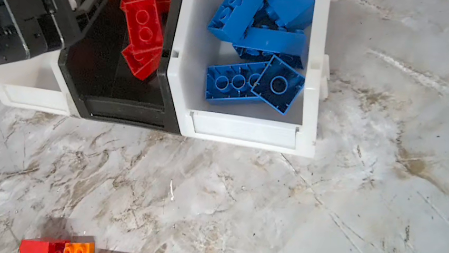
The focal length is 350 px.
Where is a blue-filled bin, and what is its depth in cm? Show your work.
Pixel: (243, 126)
Endpoints: (181, 9), (326, 29)
Span in the image = √((326 - 181)² + (29 - 9)²) = 146 px
Real span ≈ 11.8 cm
Distance = focal length · real span / span in the image = 350 · 11.8 / 146 = 28.3 cm
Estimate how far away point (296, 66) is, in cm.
31.7
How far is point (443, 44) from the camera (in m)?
0.292
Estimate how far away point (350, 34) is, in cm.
32.2
